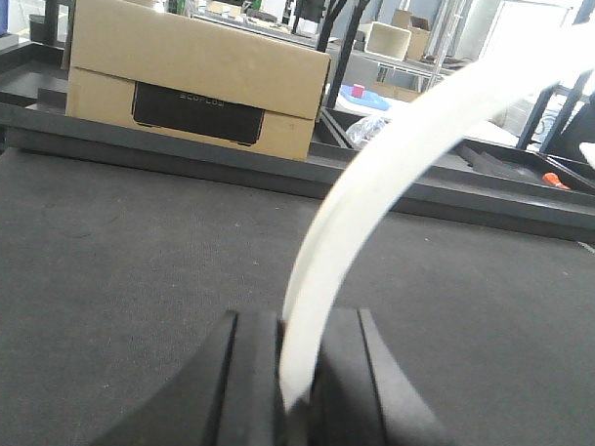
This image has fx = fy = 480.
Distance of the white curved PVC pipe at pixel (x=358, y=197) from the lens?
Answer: 8.7 centimeters
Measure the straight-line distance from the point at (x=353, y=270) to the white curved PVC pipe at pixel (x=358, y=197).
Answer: 71.4 centimeters
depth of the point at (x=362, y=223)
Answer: 8.7 centimeters
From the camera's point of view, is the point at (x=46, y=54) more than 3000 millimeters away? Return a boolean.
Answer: False
